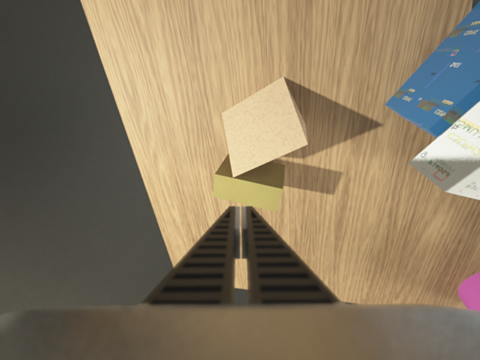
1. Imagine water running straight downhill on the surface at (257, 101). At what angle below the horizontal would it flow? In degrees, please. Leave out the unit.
49
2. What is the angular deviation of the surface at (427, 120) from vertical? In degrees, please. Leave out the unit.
0
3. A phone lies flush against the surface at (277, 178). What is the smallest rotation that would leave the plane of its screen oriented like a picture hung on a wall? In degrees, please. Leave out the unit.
0
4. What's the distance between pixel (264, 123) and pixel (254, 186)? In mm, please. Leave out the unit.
68
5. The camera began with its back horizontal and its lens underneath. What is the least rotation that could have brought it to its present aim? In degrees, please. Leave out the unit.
32
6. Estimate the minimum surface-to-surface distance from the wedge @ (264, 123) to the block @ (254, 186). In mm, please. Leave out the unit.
5
